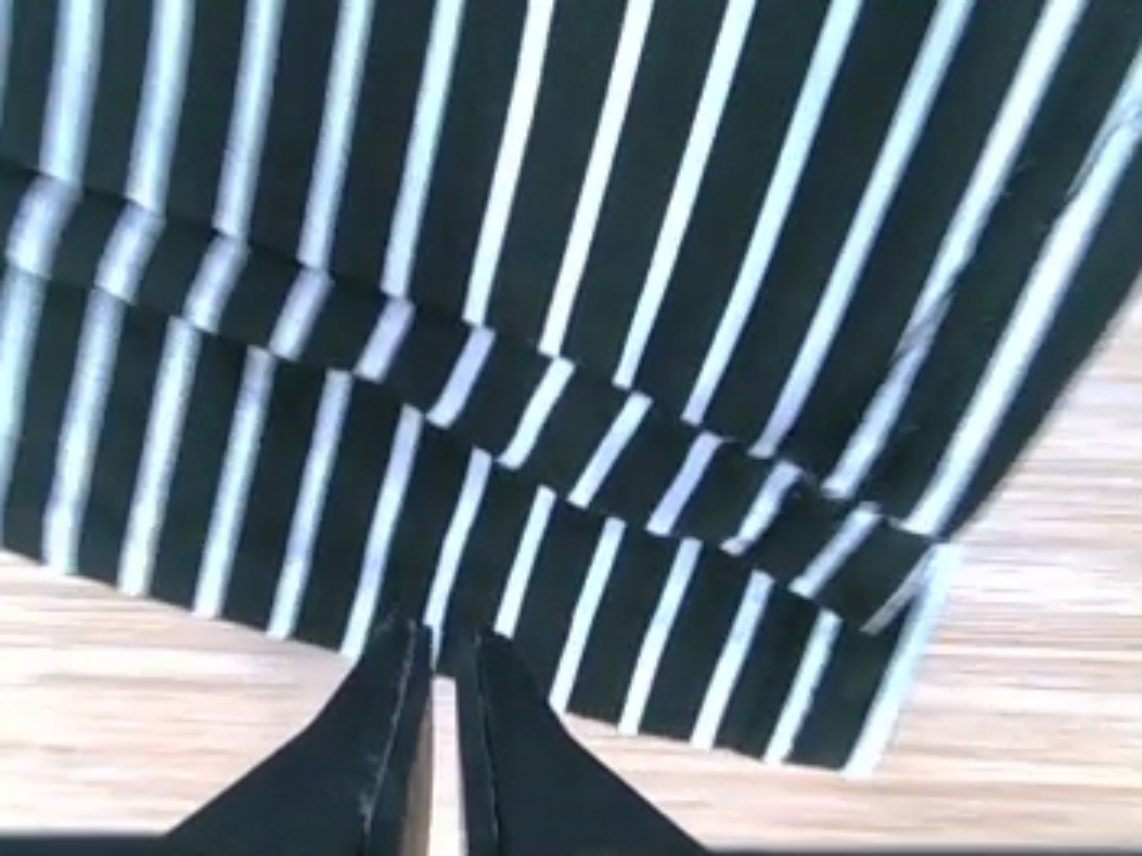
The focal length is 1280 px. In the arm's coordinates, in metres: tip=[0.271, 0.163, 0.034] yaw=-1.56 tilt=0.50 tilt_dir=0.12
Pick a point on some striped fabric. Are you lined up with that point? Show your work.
Striped fabric: pixel (554, 183)
Going straight down, the gripper lands at: (449, 569)
Gap right in the picture ≈ 0.013 m
Gap up in the picture ≈ 0.052 m
Picture right, in the arm's axes = (cos(yaw), sin(yaw)) = (cos(-1.56), sin(-1.56)) = (0.011, -1.000)
Picture up, in the arm's axes = (-sin(yaw), cos(yaw)) = (1.000, 0.011)
Move = gap right × picture right + gap up × picture up = 0.013 × (0.011, -1.000) + 0.052 × (1.000, 0.011) = (0.052, -0.012) m
Target = tip + move = (0.271, 0.163) + (0.052, -0.012) = (0.323, 0.151) m
Length of the move = √(0.052² + (-0.012)²) = 0.053 m
Lined up (within 0.02 m)? 0.053 ≥ 0.02, so no
